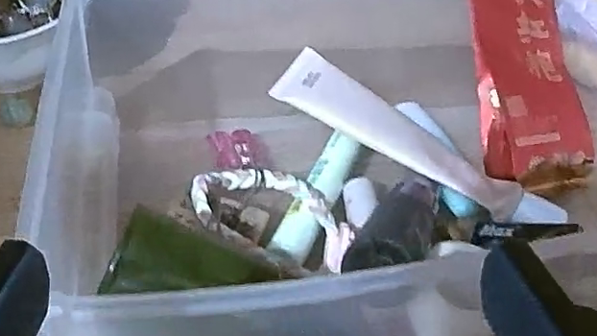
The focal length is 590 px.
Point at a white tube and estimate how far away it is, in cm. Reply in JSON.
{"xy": [391, 130], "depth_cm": 25.2}
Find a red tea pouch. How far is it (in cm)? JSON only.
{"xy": [526, 62], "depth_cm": 27.4}
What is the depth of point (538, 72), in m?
0.273
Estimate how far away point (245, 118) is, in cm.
30.6
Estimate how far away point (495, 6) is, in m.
0.279
